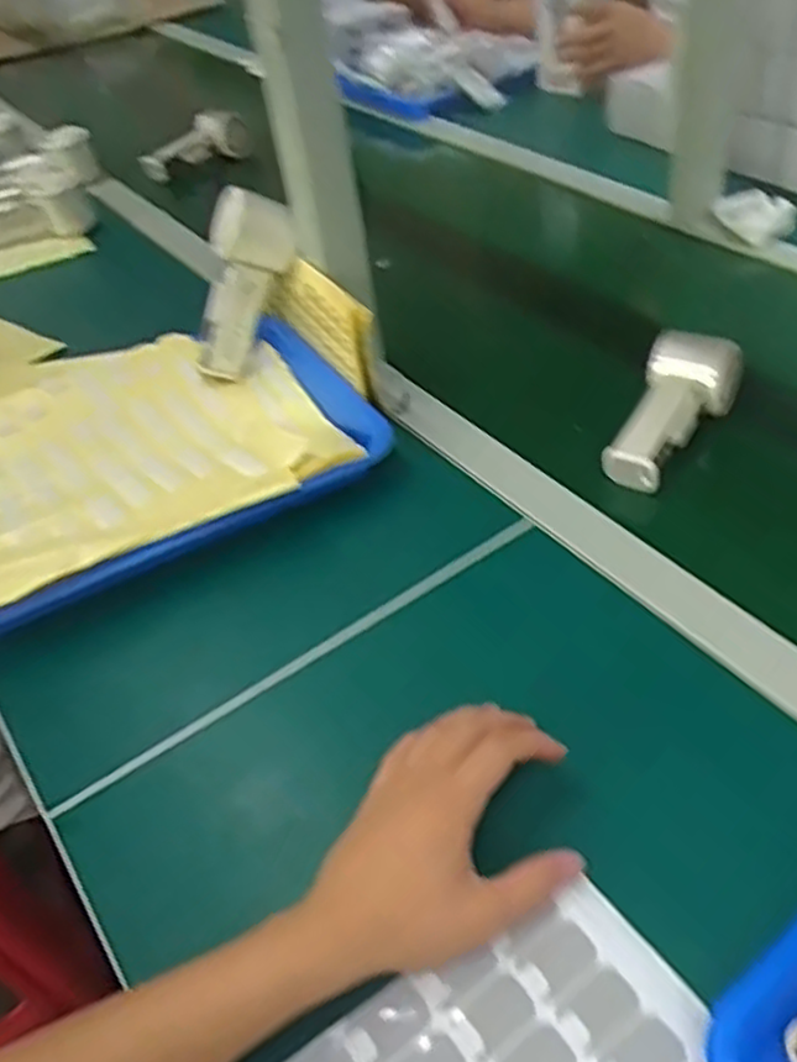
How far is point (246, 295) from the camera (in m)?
0.717
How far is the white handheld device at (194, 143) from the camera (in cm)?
120.8
